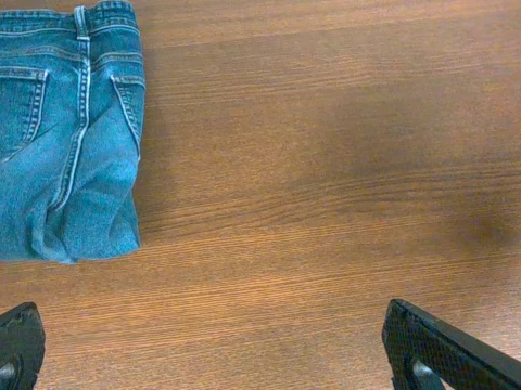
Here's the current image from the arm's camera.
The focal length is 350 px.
The gap from the gripper tips to the jeans located at (13, 173) is around 28.5 cm.
